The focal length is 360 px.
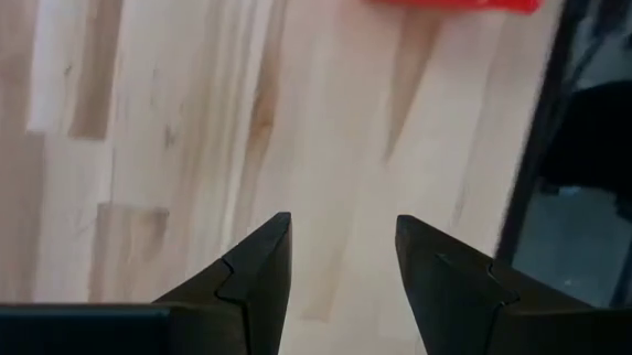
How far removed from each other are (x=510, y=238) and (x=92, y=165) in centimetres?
33.5

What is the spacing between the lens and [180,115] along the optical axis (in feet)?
0.765

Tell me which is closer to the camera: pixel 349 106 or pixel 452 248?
pixel 452 248

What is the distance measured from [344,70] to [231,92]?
0.081 meters

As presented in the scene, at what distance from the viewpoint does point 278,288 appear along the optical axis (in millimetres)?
85

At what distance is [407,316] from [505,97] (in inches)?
7.88

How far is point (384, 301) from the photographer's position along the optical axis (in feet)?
0.979

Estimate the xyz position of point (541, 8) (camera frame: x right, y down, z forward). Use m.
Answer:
(0.179, -0.135, 0.282)

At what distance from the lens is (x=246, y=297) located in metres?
0.062

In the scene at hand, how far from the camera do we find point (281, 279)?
3.52 inches

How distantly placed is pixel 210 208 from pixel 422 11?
0.209 meters

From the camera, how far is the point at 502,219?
12.28 inches

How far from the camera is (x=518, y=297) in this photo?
2.36 inches

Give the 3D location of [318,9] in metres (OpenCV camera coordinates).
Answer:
(0.001, -0.115, 0.241)

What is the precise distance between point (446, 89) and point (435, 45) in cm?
3.4

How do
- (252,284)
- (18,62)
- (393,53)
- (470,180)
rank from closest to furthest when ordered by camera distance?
(252,284) < (18,62) < (393,53) < (470,180)

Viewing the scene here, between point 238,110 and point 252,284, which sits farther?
point 238,110

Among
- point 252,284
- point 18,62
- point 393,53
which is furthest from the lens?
point 393,53

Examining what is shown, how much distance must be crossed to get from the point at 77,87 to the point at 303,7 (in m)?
0.153

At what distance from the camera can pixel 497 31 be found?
27.7 centimetres

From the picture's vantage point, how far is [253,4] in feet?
0.757

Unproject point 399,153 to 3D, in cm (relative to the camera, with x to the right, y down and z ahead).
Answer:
(6.5, -1.8, 27.7)
